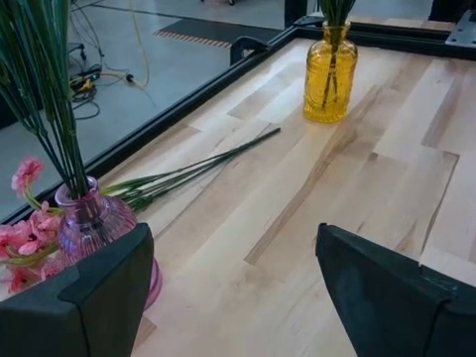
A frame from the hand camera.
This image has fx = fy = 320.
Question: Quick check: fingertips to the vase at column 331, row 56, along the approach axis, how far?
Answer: about 34.7 cm

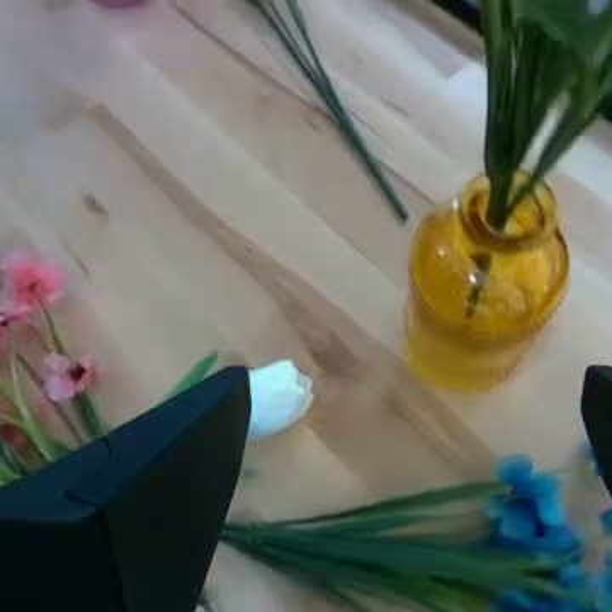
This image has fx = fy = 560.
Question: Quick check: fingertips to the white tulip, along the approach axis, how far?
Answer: about 14.2 cm

